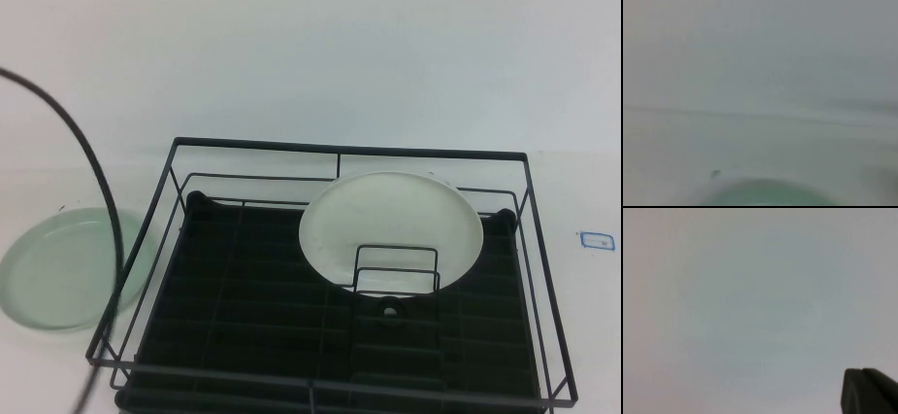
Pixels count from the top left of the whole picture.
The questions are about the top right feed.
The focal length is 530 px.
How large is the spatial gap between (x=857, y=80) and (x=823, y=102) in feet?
0.144

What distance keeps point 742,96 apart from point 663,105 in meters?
0.085

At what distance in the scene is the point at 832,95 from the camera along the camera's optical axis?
555 mm

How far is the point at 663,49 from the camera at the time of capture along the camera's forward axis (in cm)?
51.7

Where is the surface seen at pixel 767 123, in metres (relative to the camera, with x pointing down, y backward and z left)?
(0.022, -0.565, -0.008)

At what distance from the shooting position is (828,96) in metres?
0.557

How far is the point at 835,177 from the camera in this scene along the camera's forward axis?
0.520m

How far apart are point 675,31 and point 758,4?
0.274ft

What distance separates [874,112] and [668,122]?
22.0cm

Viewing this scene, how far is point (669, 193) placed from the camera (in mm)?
489

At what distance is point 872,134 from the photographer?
56.8 centimetres

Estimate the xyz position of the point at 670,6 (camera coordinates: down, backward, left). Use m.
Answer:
(-0.087, -0.484, 0.081)

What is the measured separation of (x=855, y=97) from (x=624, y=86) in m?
0.241

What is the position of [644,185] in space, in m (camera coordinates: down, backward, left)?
(0.077, -0.492, 0.108)

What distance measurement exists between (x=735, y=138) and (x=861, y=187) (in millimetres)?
137

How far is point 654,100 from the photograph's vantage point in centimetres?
56.0

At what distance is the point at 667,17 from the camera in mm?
493

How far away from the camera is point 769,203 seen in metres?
0.491
